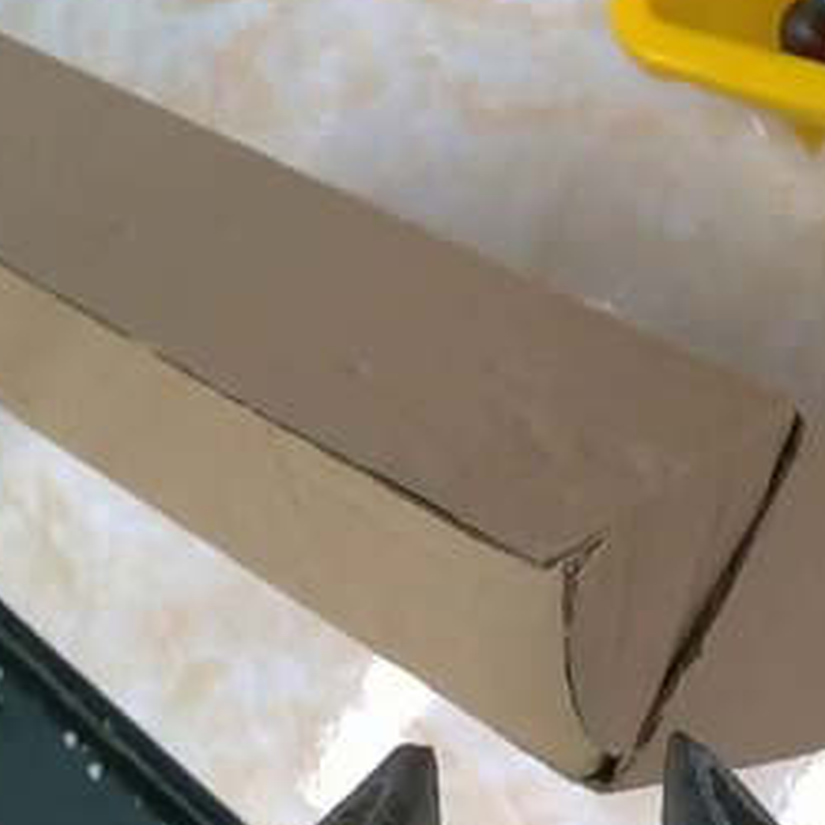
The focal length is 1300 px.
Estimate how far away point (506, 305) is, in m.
0.211
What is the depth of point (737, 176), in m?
0.381
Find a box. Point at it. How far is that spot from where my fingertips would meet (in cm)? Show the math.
Where the fingertips would meet: at (551, 770), depth ~ 14.9 cm
Box: at (559, 516), depth ~ 17.1 cm
Ahead = object depth - fingertip depth = 17.1 - 14.9 = 2.2 cm
Right of the fingertips ~ 0.0 cm
Down from the fingertips ~ -3.0 cm
Distance = sqrt(ahead**2 + right**2 + down**2) = sqrt(2.2**2 + 0.0**2 + (-3.0)**2) = 3.7 cm
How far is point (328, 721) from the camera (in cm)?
43.2
